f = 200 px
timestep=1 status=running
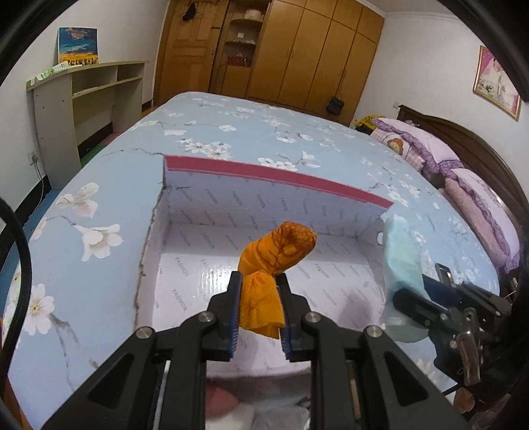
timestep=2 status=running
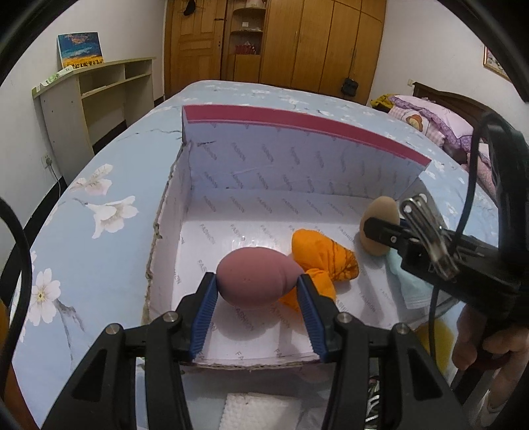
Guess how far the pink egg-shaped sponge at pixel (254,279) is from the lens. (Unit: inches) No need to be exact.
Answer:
4
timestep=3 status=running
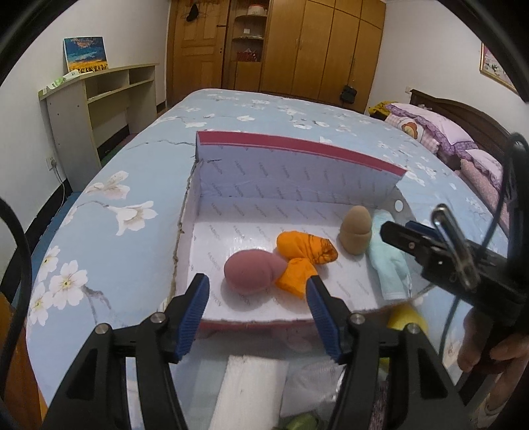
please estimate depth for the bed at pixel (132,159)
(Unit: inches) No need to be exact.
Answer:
13
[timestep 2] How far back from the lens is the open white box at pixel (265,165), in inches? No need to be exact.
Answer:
7
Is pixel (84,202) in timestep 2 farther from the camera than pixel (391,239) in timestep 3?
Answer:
yes
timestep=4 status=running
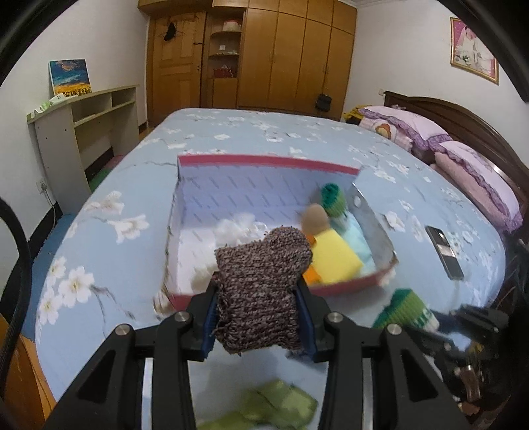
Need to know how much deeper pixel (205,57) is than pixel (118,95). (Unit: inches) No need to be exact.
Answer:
36
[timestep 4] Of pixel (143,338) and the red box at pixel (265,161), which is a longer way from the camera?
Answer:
red box at pixel (265,161)
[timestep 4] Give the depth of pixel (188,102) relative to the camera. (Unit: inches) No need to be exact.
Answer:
103
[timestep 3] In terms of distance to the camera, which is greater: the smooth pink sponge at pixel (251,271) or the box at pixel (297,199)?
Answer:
box
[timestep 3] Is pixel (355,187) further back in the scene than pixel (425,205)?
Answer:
no
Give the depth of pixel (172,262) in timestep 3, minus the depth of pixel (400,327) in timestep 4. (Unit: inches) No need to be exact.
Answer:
5
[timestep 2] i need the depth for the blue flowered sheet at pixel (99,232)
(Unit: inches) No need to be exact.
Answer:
6
